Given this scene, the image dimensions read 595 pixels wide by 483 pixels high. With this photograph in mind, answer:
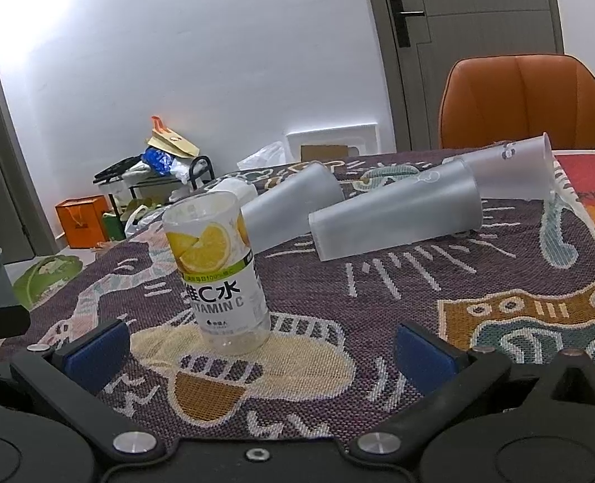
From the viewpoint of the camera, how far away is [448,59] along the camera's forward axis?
164.6 cm

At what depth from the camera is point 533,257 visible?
14.82 inches

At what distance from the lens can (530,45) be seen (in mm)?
1498

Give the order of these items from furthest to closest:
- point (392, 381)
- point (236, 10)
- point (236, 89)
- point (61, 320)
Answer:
point (236, 89)
point (236, 10)
point (61, 320)
point (392, 381)

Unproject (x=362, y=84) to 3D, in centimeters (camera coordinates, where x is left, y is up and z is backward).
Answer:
(-31.2, 72.2, -182.1)

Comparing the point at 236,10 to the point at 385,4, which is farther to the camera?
the point at 236,10

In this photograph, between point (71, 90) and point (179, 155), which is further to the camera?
point (71, 90)

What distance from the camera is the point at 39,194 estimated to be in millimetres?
2567

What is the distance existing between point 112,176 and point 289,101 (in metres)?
1.053

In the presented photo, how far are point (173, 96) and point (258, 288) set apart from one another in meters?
2.056

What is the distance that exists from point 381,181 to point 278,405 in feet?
1.409

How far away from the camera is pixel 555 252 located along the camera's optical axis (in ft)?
1.190

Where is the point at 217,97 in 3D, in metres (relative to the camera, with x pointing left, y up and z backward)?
(0.408, 0.746, -2.044)

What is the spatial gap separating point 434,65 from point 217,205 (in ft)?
5.599

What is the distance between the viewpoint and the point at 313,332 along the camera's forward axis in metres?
0.356

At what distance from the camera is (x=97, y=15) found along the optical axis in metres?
1.963

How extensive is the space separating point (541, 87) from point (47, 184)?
298.3 cm

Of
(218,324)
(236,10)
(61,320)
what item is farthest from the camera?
(236,10)

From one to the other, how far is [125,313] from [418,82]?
170.1 centimetres

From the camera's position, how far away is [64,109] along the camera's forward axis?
232.2 cm

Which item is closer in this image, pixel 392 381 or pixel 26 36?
pixel 392 381

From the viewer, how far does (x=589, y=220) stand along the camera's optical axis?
1.276 ft

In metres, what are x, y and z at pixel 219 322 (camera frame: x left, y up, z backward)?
(0.061, -0.065, -0.324)
